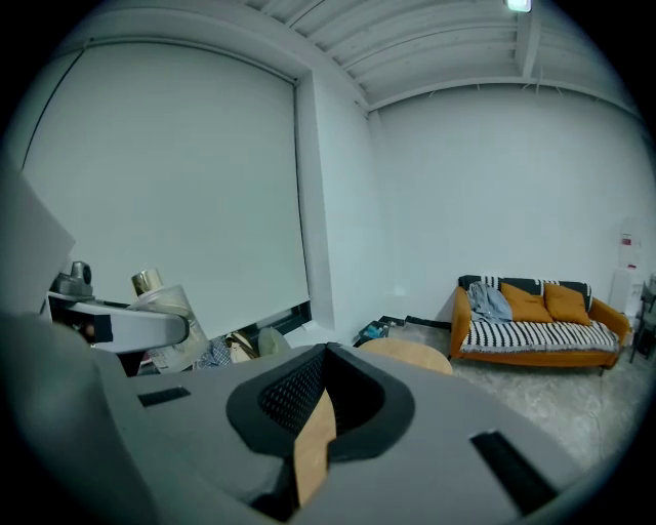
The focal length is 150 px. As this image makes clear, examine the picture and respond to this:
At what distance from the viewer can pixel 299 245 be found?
1084 mm

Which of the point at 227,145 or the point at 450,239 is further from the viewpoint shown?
the point at 450,239

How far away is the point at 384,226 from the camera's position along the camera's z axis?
1712mm

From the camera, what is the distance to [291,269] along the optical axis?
1.039 metres

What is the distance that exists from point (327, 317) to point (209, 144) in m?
1.323

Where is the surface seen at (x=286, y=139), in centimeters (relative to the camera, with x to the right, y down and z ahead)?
(-29.1, -88.3, 92.3)

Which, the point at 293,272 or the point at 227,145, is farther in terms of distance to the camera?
the point at 293,272

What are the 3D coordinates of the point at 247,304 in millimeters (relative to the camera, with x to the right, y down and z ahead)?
(-454, 235, 814)

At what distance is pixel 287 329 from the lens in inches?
46.12

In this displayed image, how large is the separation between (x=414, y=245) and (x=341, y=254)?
975 mm

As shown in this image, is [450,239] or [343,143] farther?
[450,239]

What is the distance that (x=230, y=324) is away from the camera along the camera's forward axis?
735mm

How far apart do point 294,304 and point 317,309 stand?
196 millimetres

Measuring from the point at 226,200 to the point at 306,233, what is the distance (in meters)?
0.557

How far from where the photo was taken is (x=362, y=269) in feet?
4.386

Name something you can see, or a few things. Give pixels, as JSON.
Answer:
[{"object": "bottle", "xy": [167, 307]}]

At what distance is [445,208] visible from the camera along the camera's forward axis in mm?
1297

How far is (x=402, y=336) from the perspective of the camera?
4.972 feet
